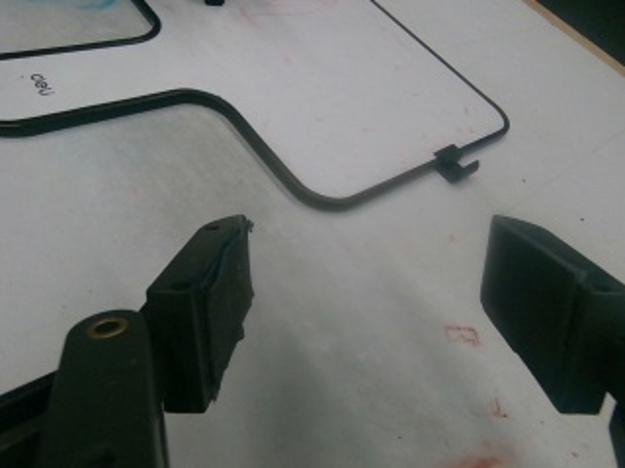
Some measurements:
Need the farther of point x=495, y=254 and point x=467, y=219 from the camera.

Point x=467, y=219 is farther.

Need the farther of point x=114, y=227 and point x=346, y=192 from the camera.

Point x=346, y=192 is farther.

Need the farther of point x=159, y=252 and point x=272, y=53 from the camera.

Point x=272, y=53 is farther.

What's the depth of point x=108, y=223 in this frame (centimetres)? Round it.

Depth: 14 cm.

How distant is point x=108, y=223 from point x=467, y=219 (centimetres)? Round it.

roughly 15 cm

